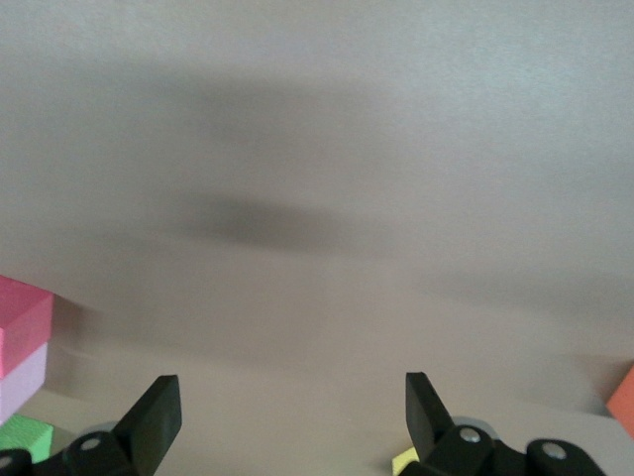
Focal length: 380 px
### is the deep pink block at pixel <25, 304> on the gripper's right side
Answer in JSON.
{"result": false}

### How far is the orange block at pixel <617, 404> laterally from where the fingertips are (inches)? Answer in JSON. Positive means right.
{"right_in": 11.5}

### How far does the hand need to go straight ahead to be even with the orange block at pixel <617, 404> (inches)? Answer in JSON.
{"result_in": 7.0}

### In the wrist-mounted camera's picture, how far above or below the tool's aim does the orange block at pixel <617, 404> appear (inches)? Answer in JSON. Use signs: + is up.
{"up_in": -4.6}

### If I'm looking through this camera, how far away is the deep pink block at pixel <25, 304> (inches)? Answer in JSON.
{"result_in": 13.8}

